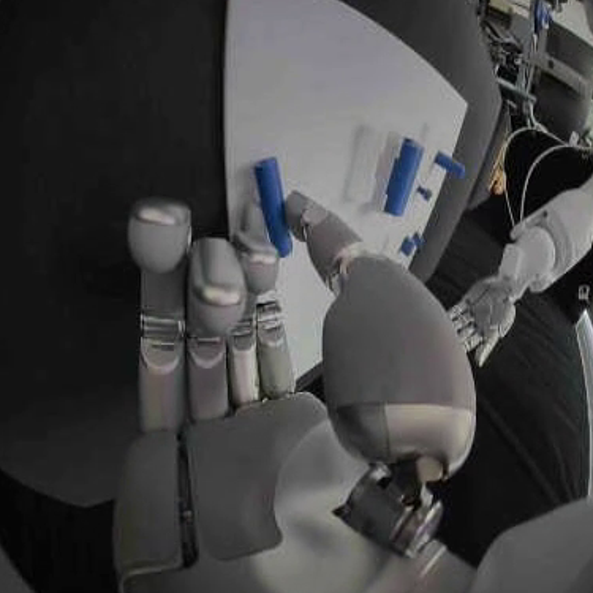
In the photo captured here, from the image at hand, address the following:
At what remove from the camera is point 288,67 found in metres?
0.093

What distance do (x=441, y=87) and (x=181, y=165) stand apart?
0.968ft

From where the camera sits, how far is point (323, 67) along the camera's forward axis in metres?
0.103

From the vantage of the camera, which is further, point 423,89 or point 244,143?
point 423,89

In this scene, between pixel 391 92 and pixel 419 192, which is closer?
pixel 391 92

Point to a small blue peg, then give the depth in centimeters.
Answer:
(274,204), 12.7 centimeters

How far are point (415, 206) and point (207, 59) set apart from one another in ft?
1.015

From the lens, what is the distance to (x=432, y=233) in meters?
0.445

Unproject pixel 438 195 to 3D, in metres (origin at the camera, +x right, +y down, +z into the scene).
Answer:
(0.284, -0.155, 0.346)

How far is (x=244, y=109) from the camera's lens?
9.6cm

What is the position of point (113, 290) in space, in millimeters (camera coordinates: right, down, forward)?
(-118, 0, 106)

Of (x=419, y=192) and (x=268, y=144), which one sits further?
(x=419, y=192)

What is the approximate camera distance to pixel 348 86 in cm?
11.9

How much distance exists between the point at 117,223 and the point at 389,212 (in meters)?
0.227

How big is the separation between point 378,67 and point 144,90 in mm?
164

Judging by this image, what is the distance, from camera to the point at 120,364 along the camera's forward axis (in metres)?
0.136

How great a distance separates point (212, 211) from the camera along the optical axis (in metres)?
0.122

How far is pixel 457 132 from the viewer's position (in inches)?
10.04
